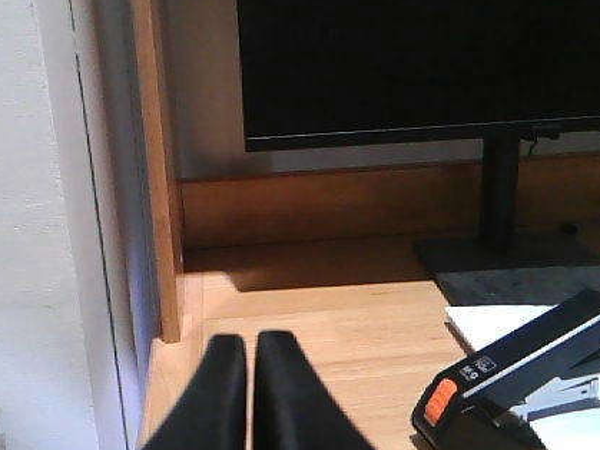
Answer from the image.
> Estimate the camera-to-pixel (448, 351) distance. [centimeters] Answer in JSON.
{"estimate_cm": 60.3}
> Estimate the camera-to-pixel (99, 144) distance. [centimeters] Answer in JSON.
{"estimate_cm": 69.0}
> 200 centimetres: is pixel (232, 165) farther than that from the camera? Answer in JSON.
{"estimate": false}
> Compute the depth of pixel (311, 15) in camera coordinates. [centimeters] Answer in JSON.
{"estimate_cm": 59.8}
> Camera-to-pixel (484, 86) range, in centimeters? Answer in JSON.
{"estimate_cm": 63.1}
